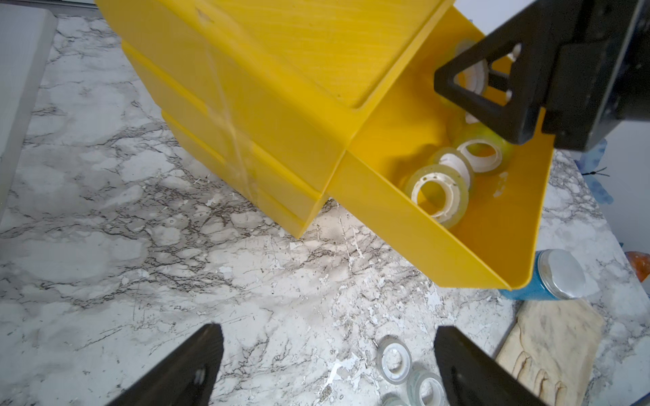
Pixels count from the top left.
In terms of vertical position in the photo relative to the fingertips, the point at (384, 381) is further down.
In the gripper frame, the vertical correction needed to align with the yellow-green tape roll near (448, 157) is 3.4 centimeters up.
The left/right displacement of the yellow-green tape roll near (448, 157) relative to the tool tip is 10.7 centimeters to the right.
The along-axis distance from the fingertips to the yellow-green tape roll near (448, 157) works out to 13.7 centimeters.
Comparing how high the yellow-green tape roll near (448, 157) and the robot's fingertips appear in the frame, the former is higher.
